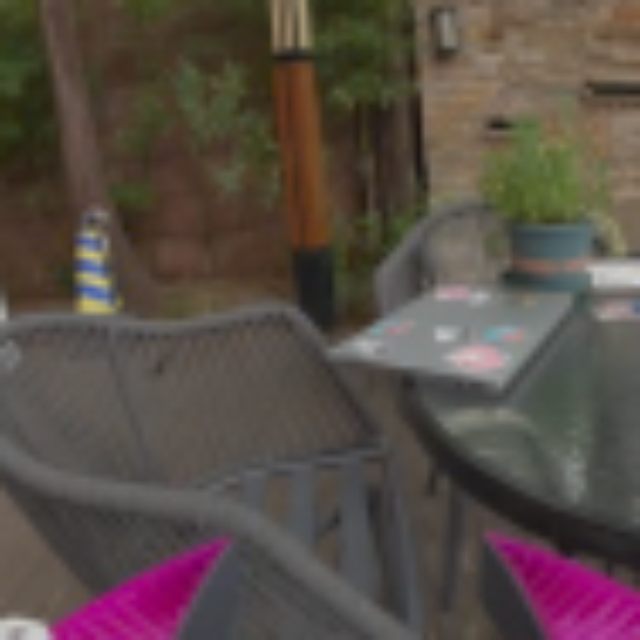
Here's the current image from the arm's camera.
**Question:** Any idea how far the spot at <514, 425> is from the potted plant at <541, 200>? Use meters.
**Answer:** Looks like 0.40 m.

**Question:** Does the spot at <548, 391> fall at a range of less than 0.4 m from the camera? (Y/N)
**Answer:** N

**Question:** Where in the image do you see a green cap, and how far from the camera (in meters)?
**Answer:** I can't see the green cap here.

